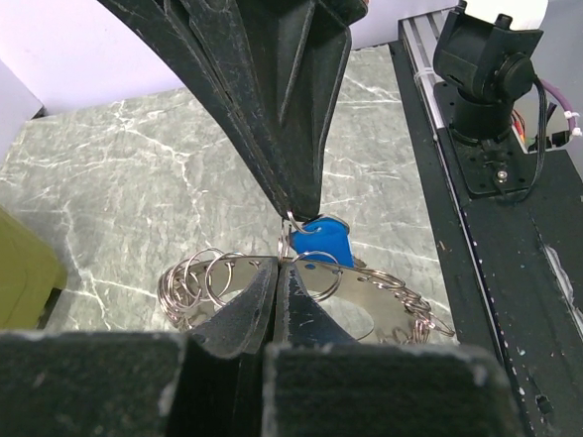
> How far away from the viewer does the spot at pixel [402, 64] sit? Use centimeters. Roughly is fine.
60 centimeters.
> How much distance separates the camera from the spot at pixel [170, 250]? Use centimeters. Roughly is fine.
49 centimeters.
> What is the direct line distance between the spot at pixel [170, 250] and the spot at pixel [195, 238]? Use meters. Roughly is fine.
0.04 meters.
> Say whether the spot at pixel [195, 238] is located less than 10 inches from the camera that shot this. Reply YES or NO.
NO.
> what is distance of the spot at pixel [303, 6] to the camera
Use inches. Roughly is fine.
6 inches.
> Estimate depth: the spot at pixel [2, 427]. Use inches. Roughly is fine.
1 inch.
